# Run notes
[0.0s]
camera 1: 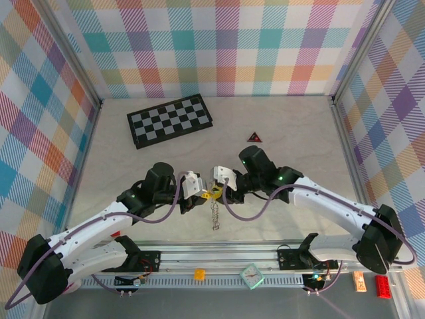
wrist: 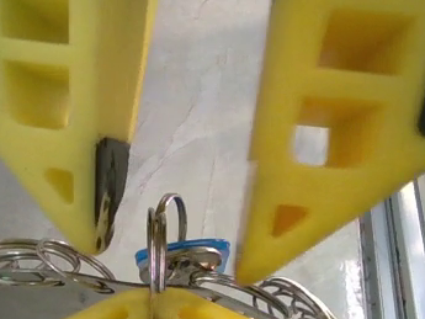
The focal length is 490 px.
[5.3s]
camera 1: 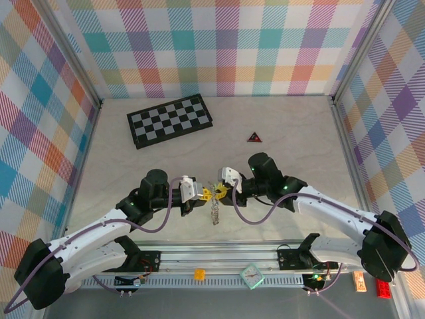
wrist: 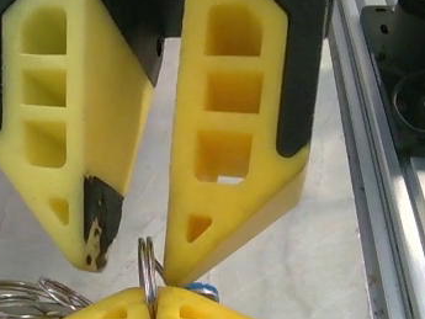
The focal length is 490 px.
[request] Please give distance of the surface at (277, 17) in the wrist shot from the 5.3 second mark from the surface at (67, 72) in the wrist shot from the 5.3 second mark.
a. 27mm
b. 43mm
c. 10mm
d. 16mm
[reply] b.
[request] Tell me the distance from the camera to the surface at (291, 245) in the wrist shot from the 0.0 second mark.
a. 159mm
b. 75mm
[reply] b.
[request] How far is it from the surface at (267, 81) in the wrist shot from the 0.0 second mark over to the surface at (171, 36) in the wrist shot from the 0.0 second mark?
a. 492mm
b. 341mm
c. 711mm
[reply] b.
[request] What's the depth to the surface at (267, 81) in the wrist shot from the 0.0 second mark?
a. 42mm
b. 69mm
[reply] b.
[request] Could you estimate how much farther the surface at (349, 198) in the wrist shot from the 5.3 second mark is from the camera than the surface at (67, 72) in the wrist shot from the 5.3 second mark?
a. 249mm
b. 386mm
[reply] a.
